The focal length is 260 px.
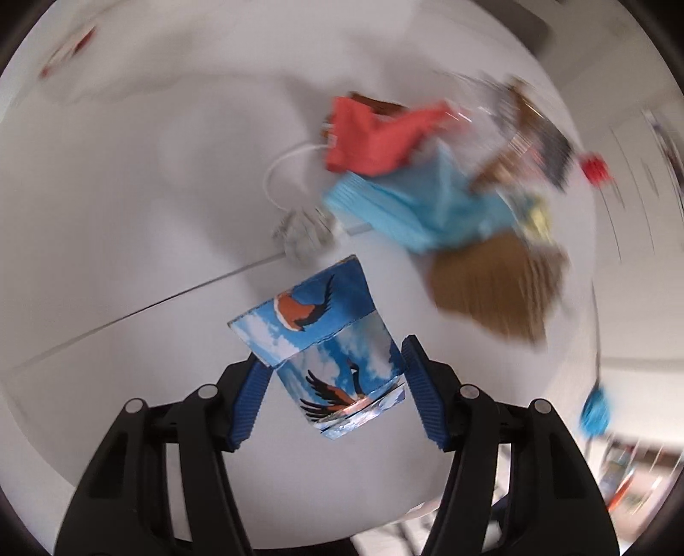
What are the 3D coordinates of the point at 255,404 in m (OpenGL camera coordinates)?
(-0.030, -0.045, -0.084)

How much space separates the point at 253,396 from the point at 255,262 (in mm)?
90

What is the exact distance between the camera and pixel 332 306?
87mm

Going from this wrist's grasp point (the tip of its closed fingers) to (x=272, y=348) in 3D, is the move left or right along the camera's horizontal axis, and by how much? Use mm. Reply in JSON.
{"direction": "left", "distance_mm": 22}

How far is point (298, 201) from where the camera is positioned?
0.536ft

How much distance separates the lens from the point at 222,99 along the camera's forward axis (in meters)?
0.162

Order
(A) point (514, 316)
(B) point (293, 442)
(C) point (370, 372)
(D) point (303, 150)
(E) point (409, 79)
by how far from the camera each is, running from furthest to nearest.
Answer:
(E) point (409, 79) → (D) point (303, 150) → (B) point (293, 442) → (A) point (514, 316) → (C) point (370, 372)

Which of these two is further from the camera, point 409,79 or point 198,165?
point 409,79

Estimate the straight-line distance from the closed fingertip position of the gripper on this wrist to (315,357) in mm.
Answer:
39

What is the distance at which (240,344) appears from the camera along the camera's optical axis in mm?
148

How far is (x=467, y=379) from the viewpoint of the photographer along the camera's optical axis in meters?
0.170

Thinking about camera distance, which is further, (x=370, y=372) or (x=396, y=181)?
(x=396, y=181)

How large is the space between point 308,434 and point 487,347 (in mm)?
147

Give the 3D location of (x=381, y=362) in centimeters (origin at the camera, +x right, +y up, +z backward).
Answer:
(1.7, -3.2, -9.8)

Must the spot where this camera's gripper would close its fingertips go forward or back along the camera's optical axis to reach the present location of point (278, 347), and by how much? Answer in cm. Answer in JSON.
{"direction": "back", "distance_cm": 4.5}

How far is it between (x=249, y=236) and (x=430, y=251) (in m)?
0.121

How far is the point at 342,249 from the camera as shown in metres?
0.165

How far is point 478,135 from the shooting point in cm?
20.1

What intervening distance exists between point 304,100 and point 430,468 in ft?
1.013

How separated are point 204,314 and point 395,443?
156 millimetres

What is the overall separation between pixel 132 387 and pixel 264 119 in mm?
218

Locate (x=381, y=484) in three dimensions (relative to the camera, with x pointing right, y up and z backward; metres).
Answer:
(0.034, -0.154, -0.151)

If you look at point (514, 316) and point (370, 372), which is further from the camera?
point (514, 316)

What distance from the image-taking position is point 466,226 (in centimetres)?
14.7

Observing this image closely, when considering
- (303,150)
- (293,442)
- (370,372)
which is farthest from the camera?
(303,150)

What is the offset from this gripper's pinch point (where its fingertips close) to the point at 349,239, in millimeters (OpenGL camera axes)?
(8, 60, -36)

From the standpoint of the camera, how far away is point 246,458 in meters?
0.139
